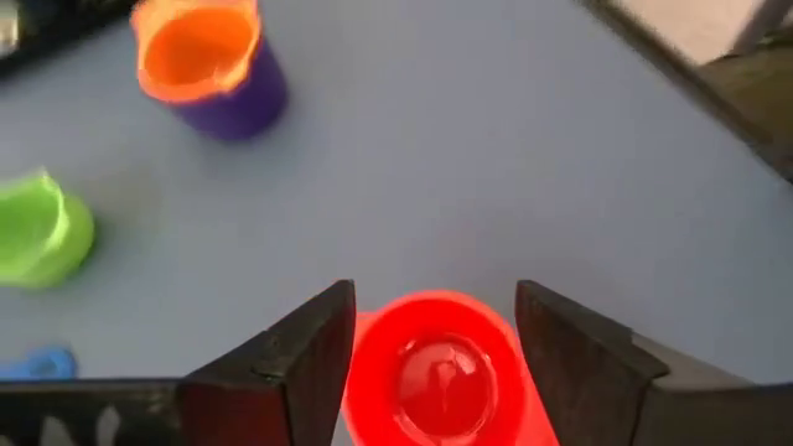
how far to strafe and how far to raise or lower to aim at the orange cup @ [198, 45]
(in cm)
14.6 cm left / 7.9 cm up
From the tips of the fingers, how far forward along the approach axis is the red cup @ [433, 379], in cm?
About 6.2 cm
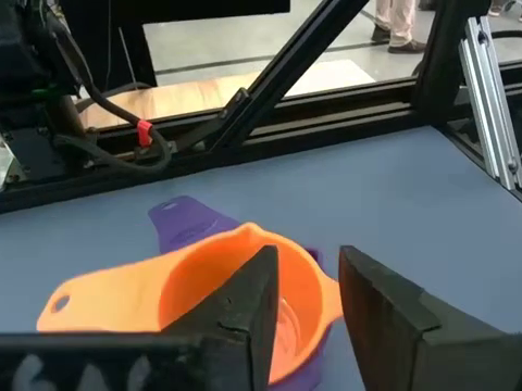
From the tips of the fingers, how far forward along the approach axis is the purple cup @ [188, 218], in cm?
About 15.1 cm
